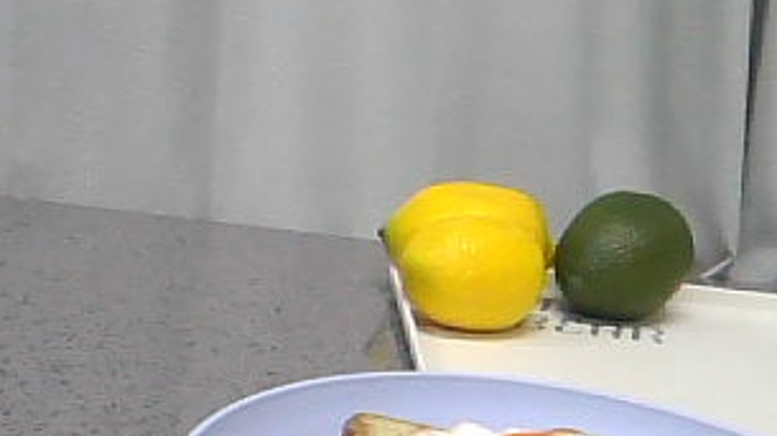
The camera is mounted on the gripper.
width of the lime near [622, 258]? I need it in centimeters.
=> 7.5 centimeters
